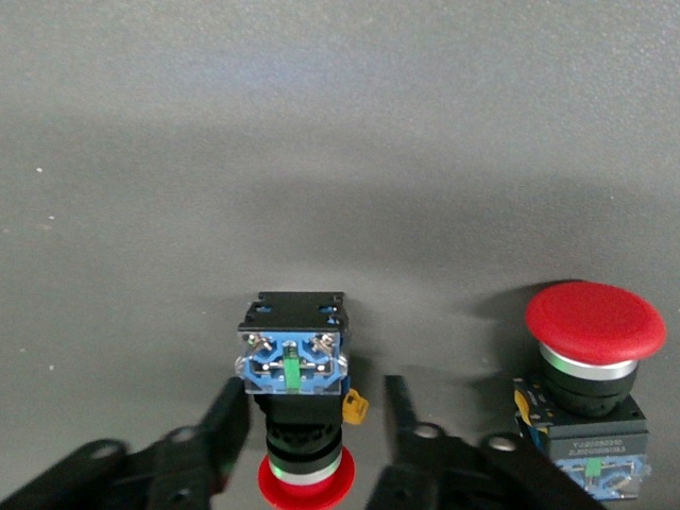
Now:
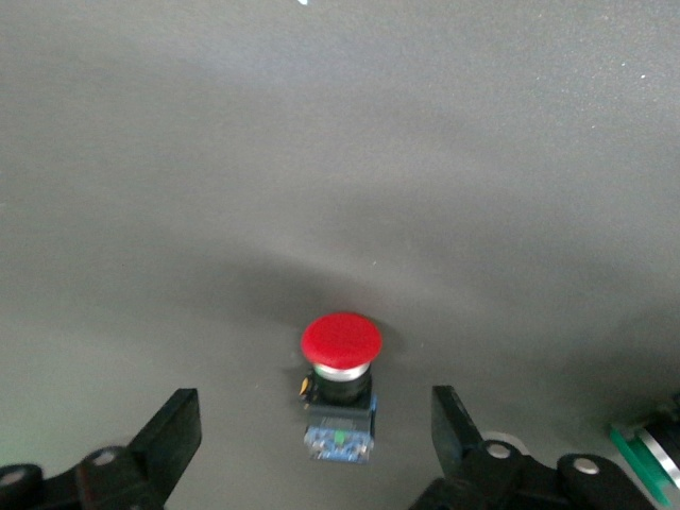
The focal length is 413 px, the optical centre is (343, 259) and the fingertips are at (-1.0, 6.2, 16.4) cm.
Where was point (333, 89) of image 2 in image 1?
out of view
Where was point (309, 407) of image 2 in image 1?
[550, 428]
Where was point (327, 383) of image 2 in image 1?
[585, 387]
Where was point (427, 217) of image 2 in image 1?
out of view
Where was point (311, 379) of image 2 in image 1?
[525, 390]
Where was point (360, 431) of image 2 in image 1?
[632, 455]
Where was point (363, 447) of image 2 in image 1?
[632, 477]
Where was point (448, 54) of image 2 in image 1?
out of view
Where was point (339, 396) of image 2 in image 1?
[599, 406]
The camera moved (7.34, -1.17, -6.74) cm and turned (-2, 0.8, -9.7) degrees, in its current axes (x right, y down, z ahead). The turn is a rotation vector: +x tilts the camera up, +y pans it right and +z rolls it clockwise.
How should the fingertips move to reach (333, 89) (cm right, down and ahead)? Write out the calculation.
Same point in image 1: out of view, so can't triangulate
Depth ≈ 17.3 cm
Right of the camera = (x − centre x) × depth ÷ focal length = (333 − 343) × 17.3 ÷ 413 = -0.4 cm
Down from the camera = (y − centre y) × depth ÷ focal length = (89 − 259) × 17.3 ÷ 413 = -7.1 cm
From the fingertips = (right, down, depth) − fingertips = (-0.4, -7.1, 17.3) − (-1.0, 6.2, 16.4) = (0.6, -13.3, 0.9) cm
If I closed now, would that point be between the fingertips? no
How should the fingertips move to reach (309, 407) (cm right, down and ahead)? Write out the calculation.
Same point in image 1: (550, 428)
Lens distortion: small
Corrected for the turn = (550, 428) rotated by (2, -0.8, 9.7) degrees = (510, 442)
Disparity in x = 510 − 309 = 201 px
Pixels from centre = 510 − 343 = 167 px
Depth = (focal length × move right − pixels from centre × move ahead) ÷ disparity = (413 × 7.34 − 167 × (-6.74)) ÷ 201 = (3031.42 − (-1125.58)) ÷ 201 = 4157 ÷ 201 = 20.7 cm
Right of the camera = (x − centre x) × depth ÷ focal length = (309 − 343) × 20.7 ÷ 413 = -1.7 cm
Down from the camera = (y − centre y) × depth ÷ focal length = (407 − 259) × 20.7 ÷ 413 = 7.4 cm
From the fingertips = (right, down, depth) − fingertips = (-1.7, 7.4, 20.7) − (-1.0, 6.2, 16.4) = (-0.7, 1.2, 4.3) cm
If I closed now, would that point be between the fingertips? no
